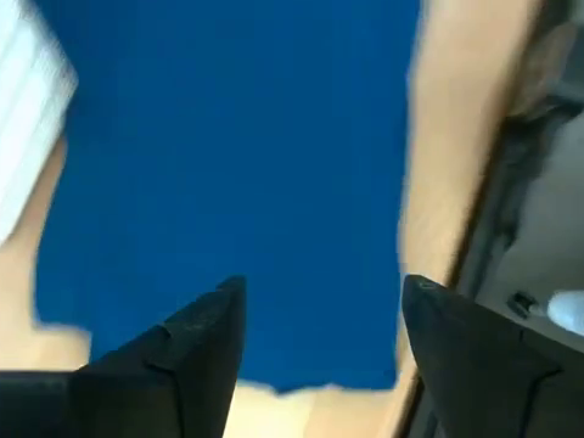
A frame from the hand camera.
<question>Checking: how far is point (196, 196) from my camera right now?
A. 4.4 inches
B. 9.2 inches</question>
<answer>B</answer>
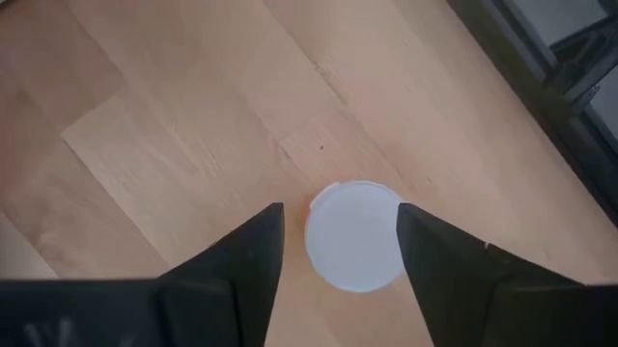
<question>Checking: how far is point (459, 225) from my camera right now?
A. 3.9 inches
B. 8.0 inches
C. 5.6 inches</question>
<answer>B</answer>
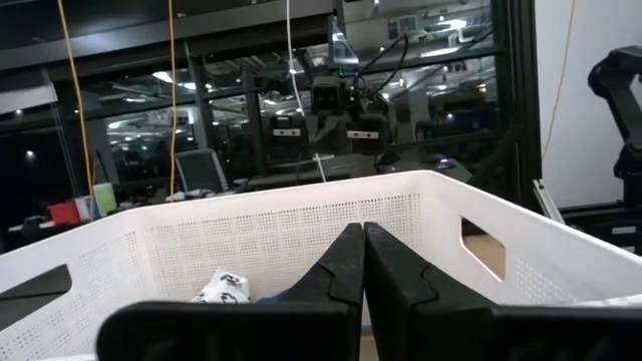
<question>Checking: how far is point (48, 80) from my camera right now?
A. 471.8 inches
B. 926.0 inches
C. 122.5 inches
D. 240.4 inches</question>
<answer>C</answer>
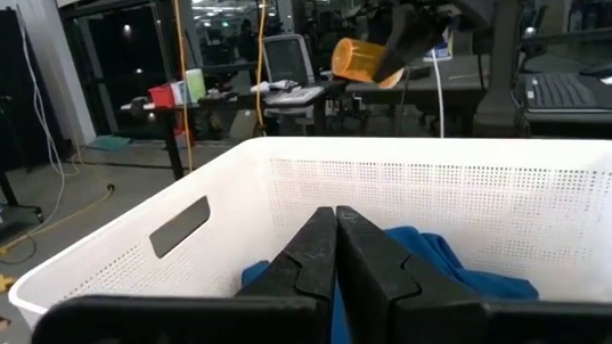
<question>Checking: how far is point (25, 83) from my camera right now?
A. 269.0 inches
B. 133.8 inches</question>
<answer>B</answer>
